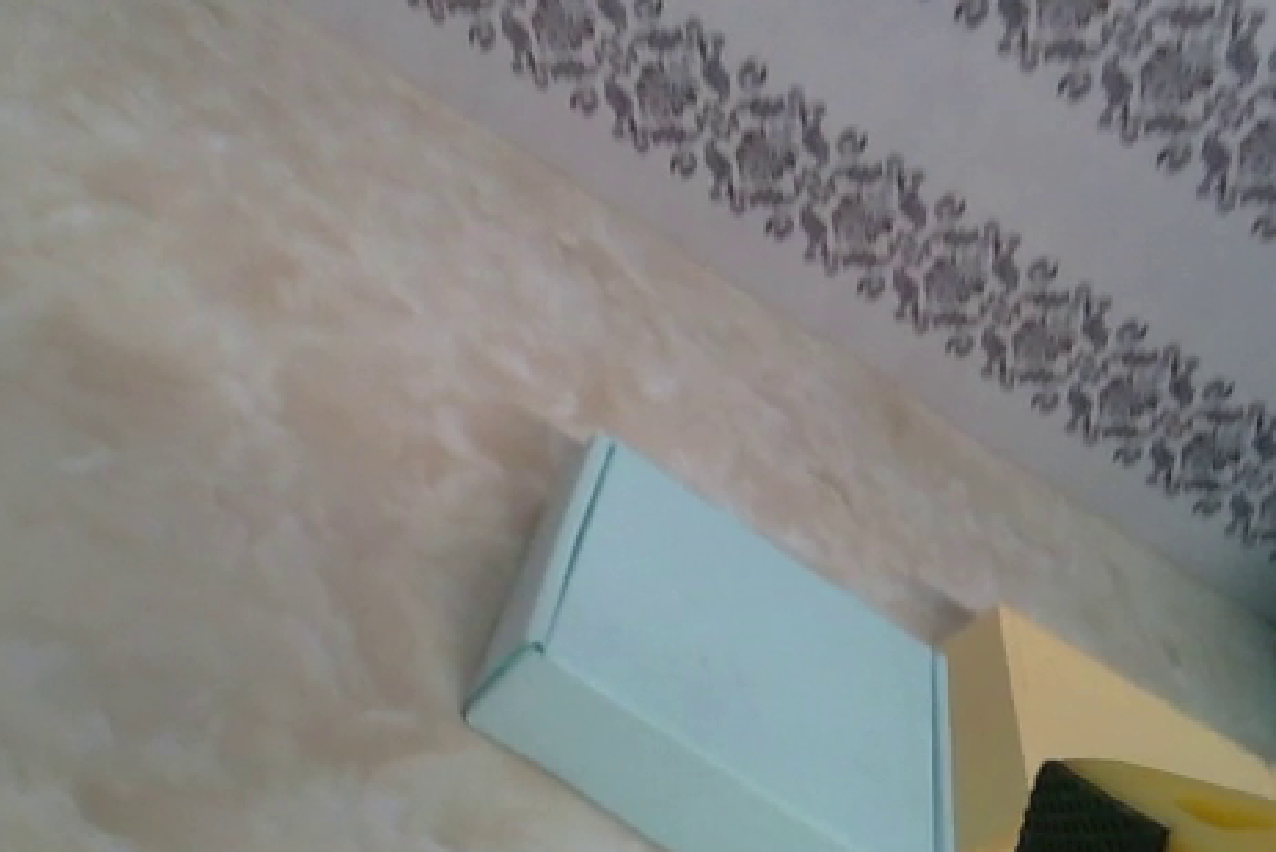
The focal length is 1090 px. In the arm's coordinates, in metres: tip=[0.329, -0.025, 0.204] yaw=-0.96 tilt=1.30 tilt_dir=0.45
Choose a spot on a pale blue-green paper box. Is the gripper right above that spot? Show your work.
Pale blue-green paper box: at (687, 676)
Where the gripper would land: below the picture
Offset right in the picture ≈ 0.148 m
Offset up in the picture ≈ 0.137 m
Picture right, in the arm's axes = (cos(yaw), sin(yaw)) = (cos(-0.96), sin(-0.96)) = (0.574, -0.819)
Picture up, in the arm's axes = (-sin(yaw), cos(yaw)) = (0.819, 0.574)
Move = offset right × picture right + offset up × picture up = 0.148 × (0.574, -0.819) + 0.137 × (0.819, 0.574) = (0.197, -0.043) m
New position = tip + move = (0.329, -0.025) + (0.197, -0.043) = (0.526, -0.068) m
Distance to move = √(0.197² + (-0.043)²) = 0.202 m
Lined up (within 0.02 m)? 0.202 ≥ 0.02, so no
